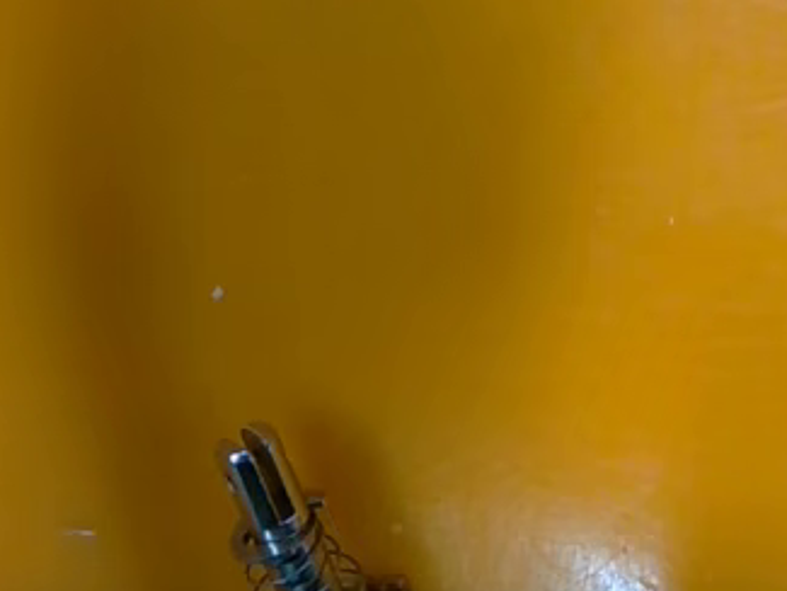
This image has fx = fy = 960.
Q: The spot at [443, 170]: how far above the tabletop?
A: 0.0 centimetres
